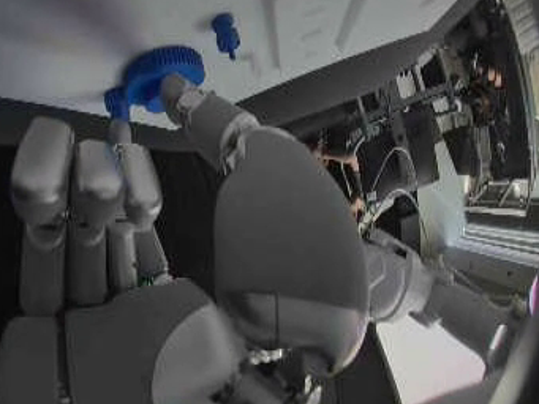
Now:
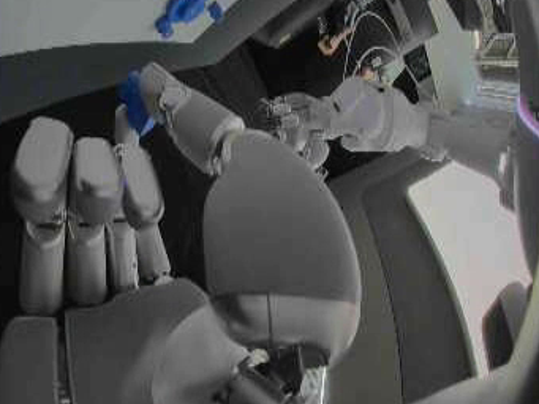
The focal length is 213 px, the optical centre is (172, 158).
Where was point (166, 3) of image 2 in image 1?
[127, 73]
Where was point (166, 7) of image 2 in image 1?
[127, 78]
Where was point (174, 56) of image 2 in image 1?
[151, 136]
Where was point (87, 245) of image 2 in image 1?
moved
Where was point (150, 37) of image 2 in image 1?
[105, 111]
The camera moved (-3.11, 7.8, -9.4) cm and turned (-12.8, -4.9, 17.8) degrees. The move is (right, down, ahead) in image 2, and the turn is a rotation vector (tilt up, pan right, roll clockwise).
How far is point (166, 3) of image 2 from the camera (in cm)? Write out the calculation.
In image 1: (127, 73)
Lens distortion: too large to triangulate
Depth by eye ≈ 22.8 cm
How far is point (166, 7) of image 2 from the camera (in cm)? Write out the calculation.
In image 1: (127, 78)
Lens distortion: too large to triangulate
Depth by eye ≈ 23.1 cm
